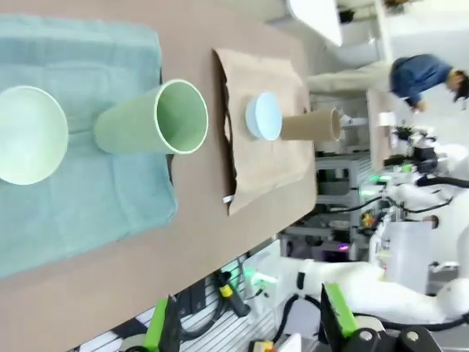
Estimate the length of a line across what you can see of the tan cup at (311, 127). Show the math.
Physical size ~ 7.7 cm
Edge pixels: (311, 111), (311, 140)
Size in pixels = 140 - 111 = 29 px
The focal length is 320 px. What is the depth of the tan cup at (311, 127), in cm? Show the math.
Distance = focal length * physical size / size in pixels = 320 * 7.7 / 29 = 85.0 cm
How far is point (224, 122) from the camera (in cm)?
68.3
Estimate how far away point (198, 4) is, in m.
0.60
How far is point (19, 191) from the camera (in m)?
0.34
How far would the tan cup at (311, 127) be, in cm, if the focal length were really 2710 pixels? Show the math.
Distance = focal length * physical size / size in pixels = 2710 * 7.7 / 29 = 719.6 cm
